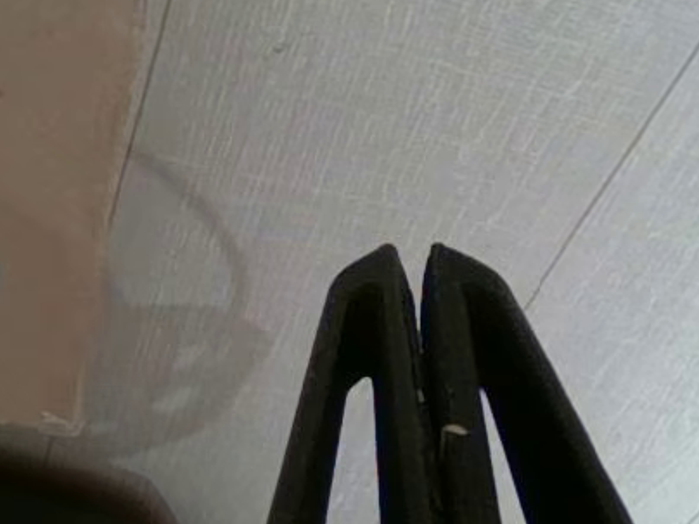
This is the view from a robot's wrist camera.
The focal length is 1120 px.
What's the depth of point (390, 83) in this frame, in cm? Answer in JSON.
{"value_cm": 45}

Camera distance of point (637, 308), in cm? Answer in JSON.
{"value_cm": 56}

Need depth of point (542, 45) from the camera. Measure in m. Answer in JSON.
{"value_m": 0.44}

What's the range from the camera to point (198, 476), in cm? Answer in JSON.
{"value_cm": 63}

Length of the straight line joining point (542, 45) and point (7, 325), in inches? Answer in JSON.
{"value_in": 10}

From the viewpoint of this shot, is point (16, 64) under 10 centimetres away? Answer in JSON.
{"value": false}

